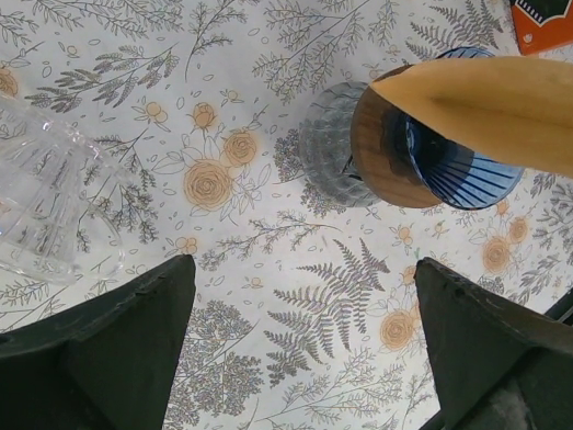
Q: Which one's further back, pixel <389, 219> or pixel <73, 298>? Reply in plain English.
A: Pixel <389, 219>, I'd say.
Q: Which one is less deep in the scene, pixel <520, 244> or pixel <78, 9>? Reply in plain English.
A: Pixel <78, 9>, it seems.
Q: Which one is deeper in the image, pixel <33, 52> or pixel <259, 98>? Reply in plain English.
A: The farther one is pixel <259, 98>.
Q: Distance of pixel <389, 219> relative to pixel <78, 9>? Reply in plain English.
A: I'd say 0.313 m.
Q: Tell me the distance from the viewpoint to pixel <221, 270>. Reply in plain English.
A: Looks like 0.365 m.
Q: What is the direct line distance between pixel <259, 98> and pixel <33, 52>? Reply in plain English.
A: Roughly 0.166 m.
